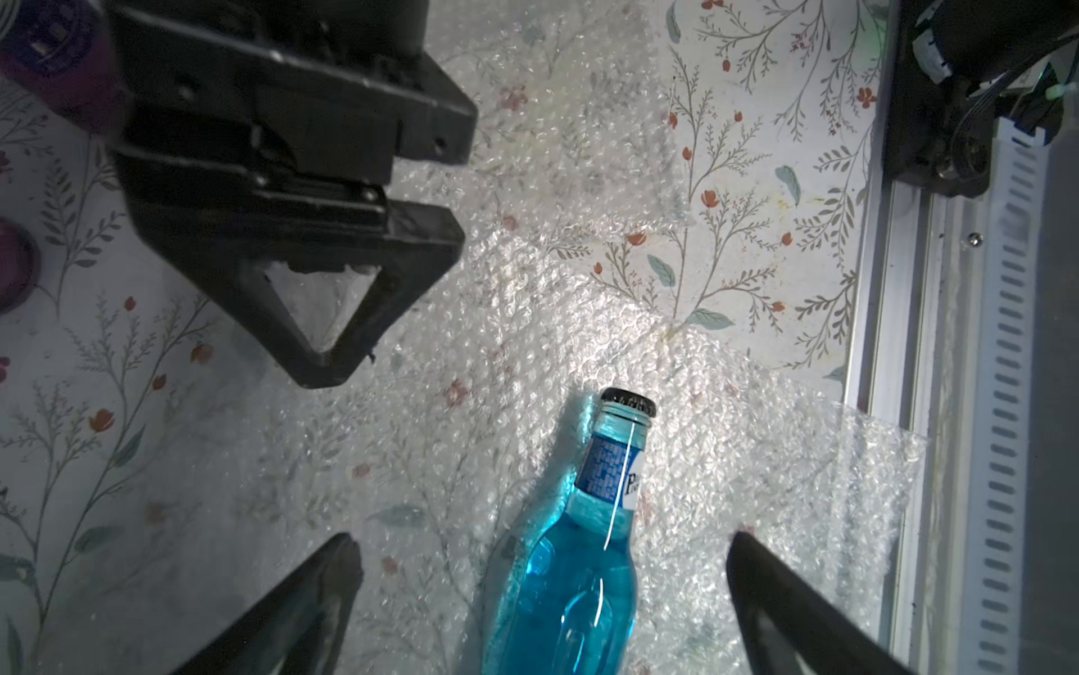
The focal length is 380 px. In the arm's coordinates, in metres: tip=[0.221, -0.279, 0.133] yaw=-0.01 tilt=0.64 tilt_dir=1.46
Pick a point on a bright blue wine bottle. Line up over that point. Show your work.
Bright blue wine bottle: pixel (575, 610)
Going straight down, the gripper lands at: (523, 472)
Error right in the image ~ 0.021 m
Error up in the image ~ -0.047 m
Image right, in the arm's axes = (cos(yaw), sin(yaw)) = (cos(-0.01), sin(-0.01)) = (1.000, -0.010)
Image up, in the arm's axes = (-sin(yaw), cos(yaw)) = (0.010, 1.000)
Move = error right * image right + error up * image up = 0.021 * (1.000, -0.010) + (-0.047) * (0.010, 1.000) = (0.021, -0.047) m
Goal = tip + move = (0.221, -0.279) + (0.021, -0.047) = (0.242, -0.326) m
Length of the move = sqrt(0.021**2 + (-0.047)**2) = 0.051 m
Lined up already (within 0.02 m)? 0.051 >= 0.02, so no
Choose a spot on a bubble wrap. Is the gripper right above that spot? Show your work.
Bubble wrap: pixel (567, 174)
Going straight down, the gripper lands at: (523, 472)
Error right in the image ~ 0.027 m
Error up in the image ~ 0.168 m
Image right, in the arm's axes = (cos(yaw), sin(yaw)) = (cos(-0.01), sin(-0.01)) = (1.000, -0.010)
Image up, in the arm's axes = (-sin(yaw), cos(yaw)) = (0.010, 1.000)
Move = error right * image right + error up * image up = 0.027 * (1.000, -0.010) + 0.168 * (0.010, 1.000) = (0.029, 0.168) m
Goal = tip + move = (0.221, -0.279) + (0.029, 0.168) = (0.250, -0.111) m
Length of the move = sqrt(0.029**2 + 0.168**2) = 0.170 m
Lined up (within 0.02 m)? 0.170 >= 0.02, so no
